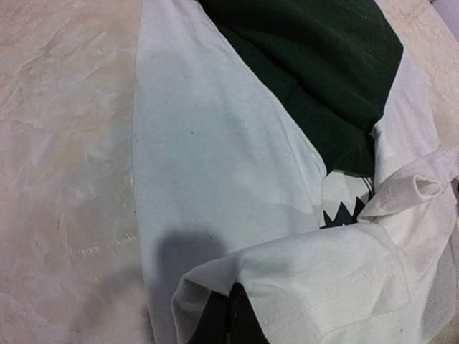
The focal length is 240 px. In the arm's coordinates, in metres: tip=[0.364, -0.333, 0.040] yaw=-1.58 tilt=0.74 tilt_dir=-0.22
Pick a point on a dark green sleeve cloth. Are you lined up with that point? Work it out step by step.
Dark green sleeve cloth: pixel (327, 56)
Going straight down, the gripper lands at: (215, 279)
Error right in the image ≈ 0.080 m
Error up in the image ≈ 0.152 m
Image right, in the arm's axes = (cos(yaw), sin(yaw)) = (cos(-1.58), sin(-1.58)) = (-0.009, -1.000)
Image up, in the arm's axes = (-sin(yaw), cos(yaw)) = (1.000, -0.009)
Move = error right × image right + error up × image up = 0.080 × (-0.009, -1.000) + 0.152 × (1.000, -0.009) = (0.151, -0.081) m
New position = tip + move = (0.364, -0.333) + (0.151, -0.081) = (0.515, -0.414) m
Length of the move = √(0.151² + (-0.081)²) = 0.171 m
Lined up (within 0.02 m)? 0.171 ≥ 0.02, so no
